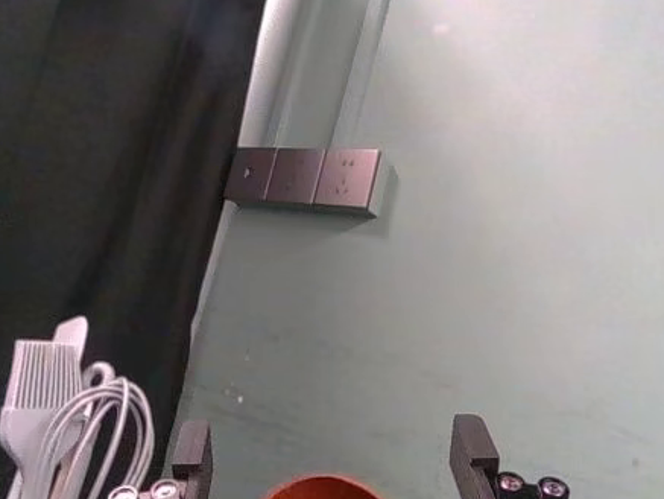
From the lens, the spot at pixel column 32, row 489 is about 24.9 cm away.
In this image, the depth of the spot at pixel column 275, row 435 is roughly 81.1 cm.
The estimated depth of the spot at pixel column 418, row 425 from the camera is 72.3 cm.
The spot at pixel column 655, row 158 lies at roughly 67.0 cm from the camera.
Measured from the camera, the spot at pixel column 189, row 417 is 89.0 cm away.
The spot at pixel column 581, row 467 sits 63.4 cm from the camera.
The range from the camera to the spot at pixel column 2, row 116 is 73.1 cm.
The spot at pixel column 2, row 116 lies at a distance from the spot at pixel column 581, row 467 of about 78.6 cm.
